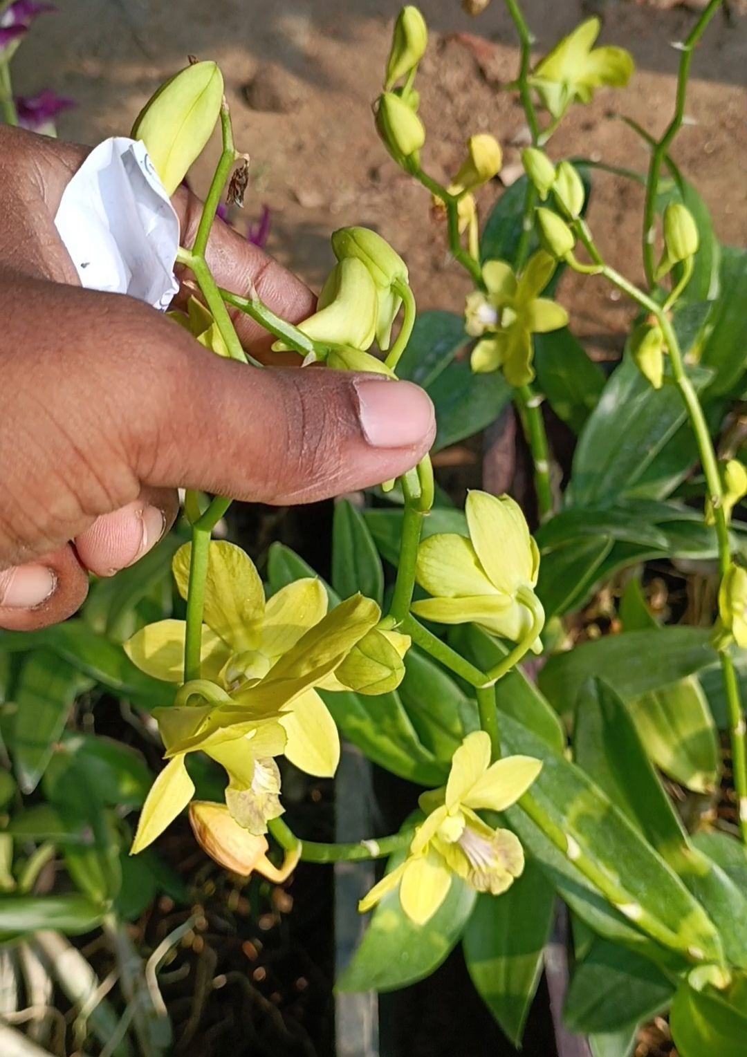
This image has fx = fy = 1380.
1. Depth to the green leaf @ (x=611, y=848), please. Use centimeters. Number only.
36.4
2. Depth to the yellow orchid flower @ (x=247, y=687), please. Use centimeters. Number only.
27.7
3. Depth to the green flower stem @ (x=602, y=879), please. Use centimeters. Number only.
33.2
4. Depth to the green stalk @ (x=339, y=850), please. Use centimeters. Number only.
32.1
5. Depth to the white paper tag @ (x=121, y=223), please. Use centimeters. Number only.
27.9
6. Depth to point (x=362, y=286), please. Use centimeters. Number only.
28.1
